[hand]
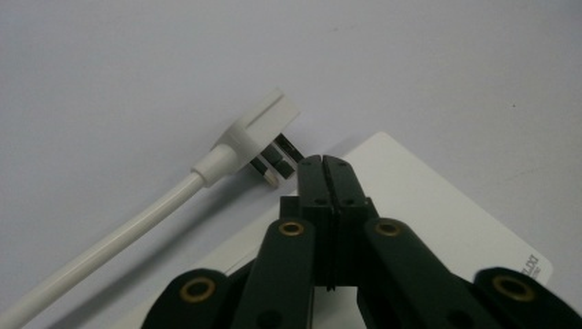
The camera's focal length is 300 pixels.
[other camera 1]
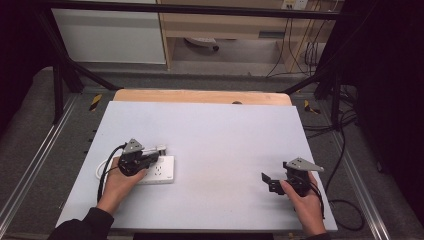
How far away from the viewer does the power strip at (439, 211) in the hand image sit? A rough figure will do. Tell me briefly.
Around 117 mm.
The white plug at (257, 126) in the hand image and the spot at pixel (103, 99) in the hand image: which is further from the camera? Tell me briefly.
The spot at pixel (103, 99) in the hand image.
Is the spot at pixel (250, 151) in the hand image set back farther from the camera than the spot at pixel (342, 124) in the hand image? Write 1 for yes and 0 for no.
0
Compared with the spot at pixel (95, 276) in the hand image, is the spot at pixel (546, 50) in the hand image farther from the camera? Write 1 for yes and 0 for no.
1
